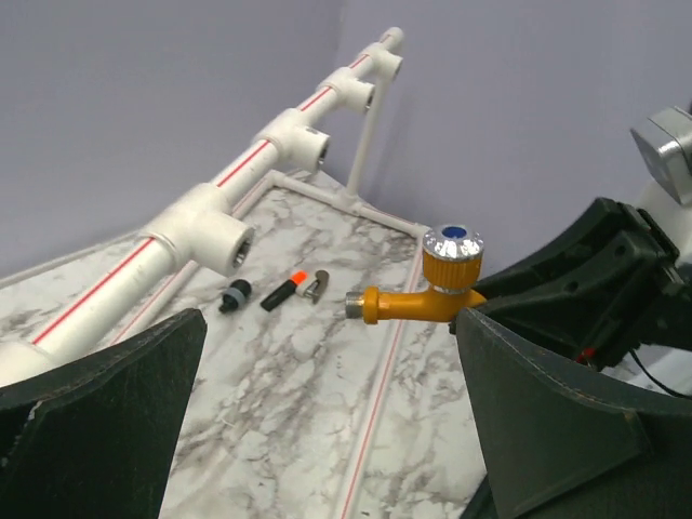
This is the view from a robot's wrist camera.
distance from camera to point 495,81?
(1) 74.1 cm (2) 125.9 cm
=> 1
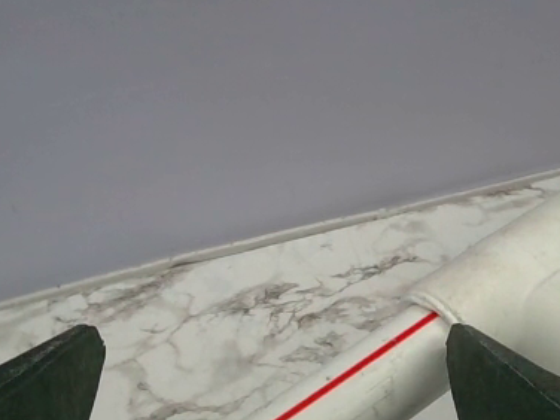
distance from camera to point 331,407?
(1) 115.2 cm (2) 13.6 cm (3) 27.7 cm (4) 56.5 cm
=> 2
